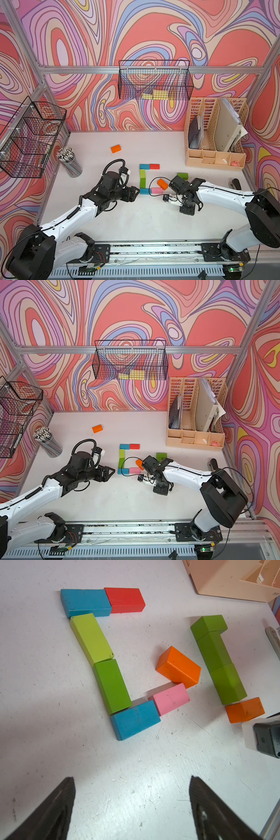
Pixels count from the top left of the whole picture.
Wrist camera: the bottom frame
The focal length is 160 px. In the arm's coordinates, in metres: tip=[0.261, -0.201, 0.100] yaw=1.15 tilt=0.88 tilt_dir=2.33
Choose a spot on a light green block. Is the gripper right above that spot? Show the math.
Light green block: at (91, 640)
Going straight down, the gripper lands at: (97, 772)
Error right in the picture ≈ -0.021 m
Error up in the picture ≈ 0.142 m
Picture right, in the arm's axes = (cos(yaw), sin(yaw)) = (cos(1.15), sin(1.15)) = (0.408, 0.913)
Picture up, in the arm's axes = (-sin(yaw), cos(yaw)) = (-0.913, 0.408)
Move = error right × picture right + error up × picture up = -0.021 × (0.408, 0.913) + 0.142 × (-0.913, 0.408) = (-0.138, 0.039) m
Goal = tip + move = (0.261, -0.201) + (-0.138, 0.039) = (0.123, -0.162) m
Distance to move = √((-0.138)² + 0.039²) = 0.143 m
Lined up (within 0.02 m)? 0.143 ≥ 0.02, so no
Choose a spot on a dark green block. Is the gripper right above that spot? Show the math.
Dark green block: at (112, 686)
Going straight down, the gripper lands at: (97, 772)
Error right in the picture ≈ 0.008 m
Error up in the picture ≈ 0.090 m
Picture right, in the arm's axes = (cos(yaw), sin(yaw)) = (cos(1.15), sin(1.15)) = (0.408, 0.913)
Picture up, in the arm's axes = (-sin(yaw), cos(yaw)) = (-0.913, 0.408)
Move = error right × picture right + error up × picture up = 0.008 × (0.408, 0.913) + 0.090 × (-0.913, 0.408) = (-0.079, 0.044) m
Goal = tip + move = (0.261, -0.201) + (-0.079, 0.044) = (0.182, -0.157) m
Distance to move = √((-0.079)² + 0.044²) = 0.090 m
Lined up (within 0.02 m)? 0.090 ≥ 0.02, so no
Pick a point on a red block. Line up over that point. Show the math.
Red block: at (124, 600)
Going straight down, the gripper lands at: (97, 772)
Error right in the picture ≈ 0.020 m
Error up in the picture ≈ 0.217 m
Picture right, in the arm's axes = (cos(yaw), sin(yaw)) = (cos(1.15), sin(1.15)) = (0.408, 0.913)
Picture up, in the arm's axes = (-sin(yaw), cos(yaw)) = (-0.913, 0.408)
Move = error right × picture right + error up × picture up = 0.020 × (0.408, 0.913) + 0.217 × (-0.913, 0.408) = (-0.190, 0.107) m
Goal = tip + move = (0.261, -0.201) + (-0.190, 0.107) = (0.071, -0.094) m
Distance to move = √((-0.190)² + 0.107²) = 0.218 m
Lined up before the move (within 0.02 m)? 0.218 ≥ 0.02, so no
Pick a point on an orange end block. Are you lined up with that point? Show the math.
Orange end block: at (244, 710)
Going straight down, the gripper lands at: (97, 772)
Error right in the picture ≈ 0.229 m
Error up in the picture ≈ 0.080 m
Picture right, in the arm's axes = (cos(yaw), sin(yaw)) = (cos(1.15), sin(1.15)) = (0.408, 0.913)
Picture up, in the arm's axes = (-sin(yaw), cos(yaw)) = (-0.913, 0.408)
Move = error right × picture right + error up × picture up = 0.229 × (0.408, 0.913) + 0.080 × (-0.913, 0.408) = (0.020, 0.242) m
Goal = tip + move = (0.261, -0.201) + (0.020, 0.242) = (0.281, 0.041) m
Distance to move = √(0.020² + 0.242²) = 0.243 m
Lined up (within 0.02 m)? 0.243 ≥ 0.02, so no
